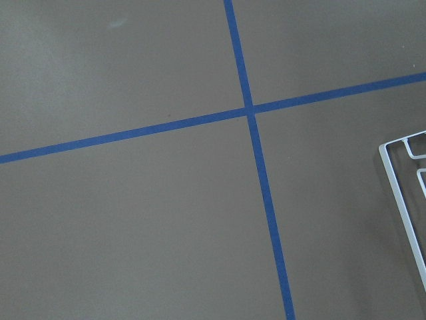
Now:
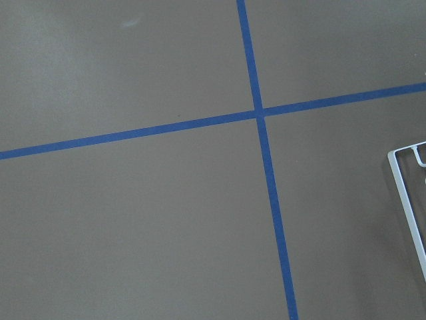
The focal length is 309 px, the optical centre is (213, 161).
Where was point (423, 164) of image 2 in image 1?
[414, 156]
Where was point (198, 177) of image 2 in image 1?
[189, 177]
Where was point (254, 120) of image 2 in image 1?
[245, 117]
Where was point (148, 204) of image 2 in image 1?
[141, 205]
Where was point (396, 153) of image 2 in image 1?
[387, 146]
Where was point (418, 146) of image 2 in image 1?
[409, 138]
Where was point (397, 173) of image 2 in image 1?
[389, 167]
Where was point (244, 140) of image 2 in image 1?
[235, 138]
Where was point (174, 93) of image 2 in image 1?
[163, 92]
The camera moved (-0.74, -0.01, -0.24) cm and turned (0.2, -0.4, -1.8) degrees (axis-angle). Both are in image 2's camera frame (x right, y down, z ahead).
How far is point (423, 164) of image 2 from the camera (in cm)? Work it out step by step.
In image 1: (414, 156)
Lens distortion: small
Corrected for the turn = (414, 156) rotated by (-0.2, 0.4, 1.8) degrees = (417, 163)
Shift in x = 417 − 423 = -6 px, too small to triangulate
Estimated depth ≈ 35.2 cm
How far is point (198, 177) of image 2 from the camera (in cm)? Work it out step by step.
In image 1: (189, 177)
Lens distortion: small
Corrected for the turn = (189, 177) rotated by (-0.2, 0.4, 1.8) degrees = (191, 177)
Shift in x = 191 − 198 = -7 px, too small to triangulate
Estimated depth ≈ 37.4 cm
